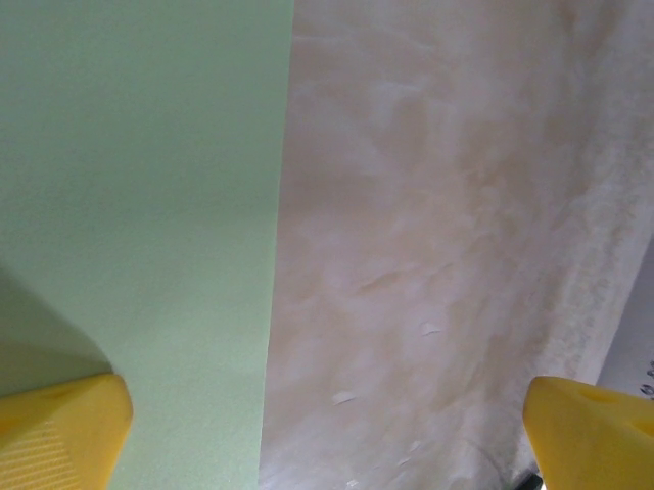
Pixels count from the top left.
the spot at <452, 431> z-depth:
23.5 cm
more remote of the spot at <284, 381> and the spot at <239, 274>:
the spot at <284, 381>
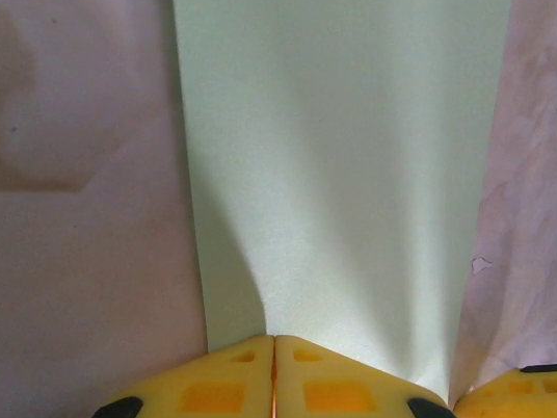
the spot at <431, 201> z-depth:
11.6 cm
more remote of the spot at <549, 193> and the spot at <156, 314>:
the spot at <549, 193>
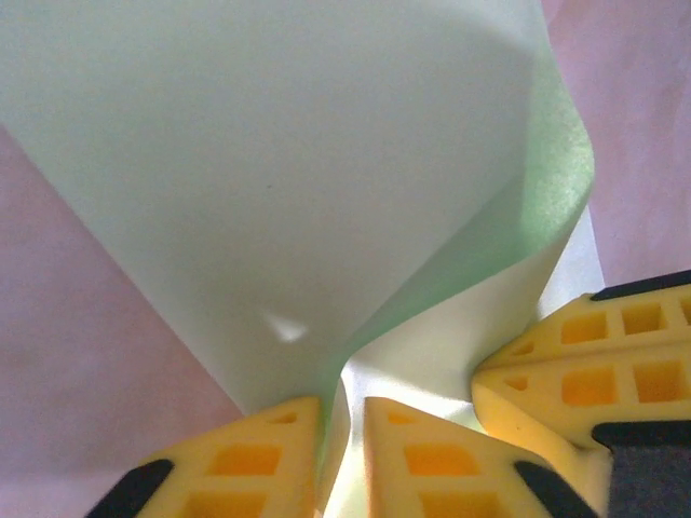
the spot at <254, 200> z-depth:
7.6 cm
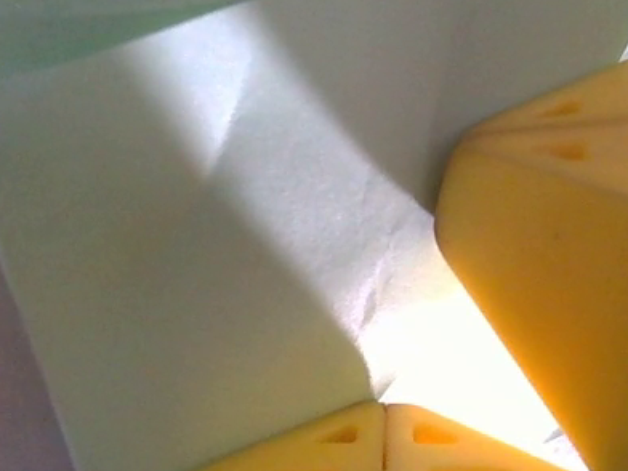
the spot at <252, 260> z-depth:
6.8 cm
